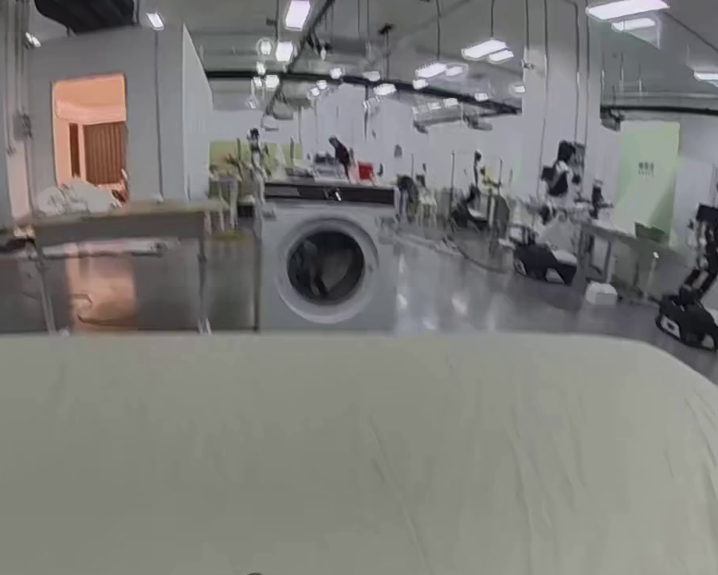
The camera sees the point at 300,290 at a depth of 203.3 centimeters.
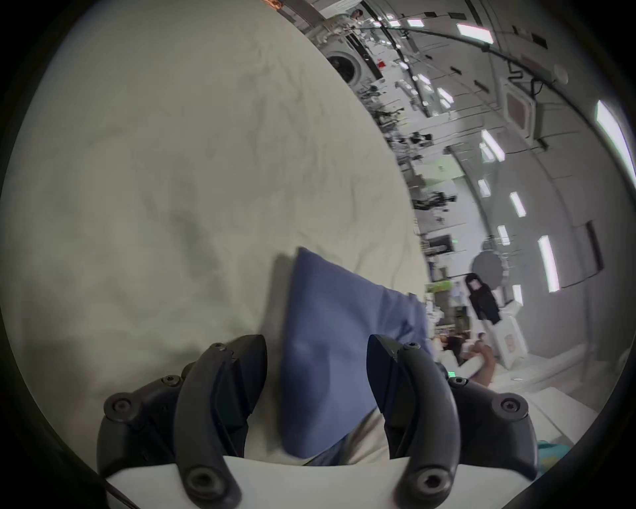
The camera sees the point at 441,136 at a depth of 502.0 centimeters.
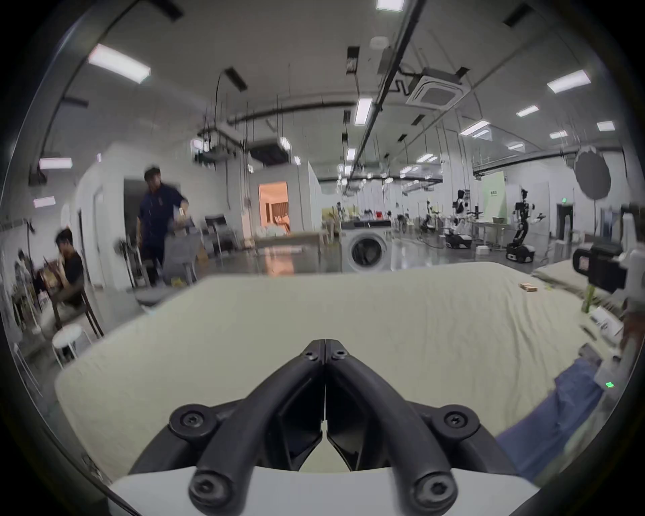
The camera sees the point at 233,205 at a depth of 603.8 centimeters.
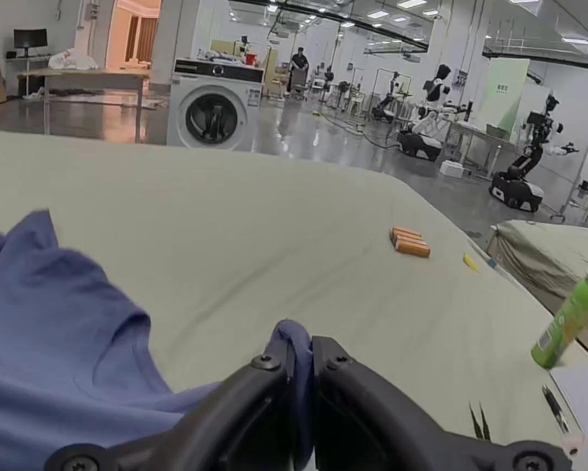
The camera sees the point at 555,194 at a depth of 333.0 centimeters.
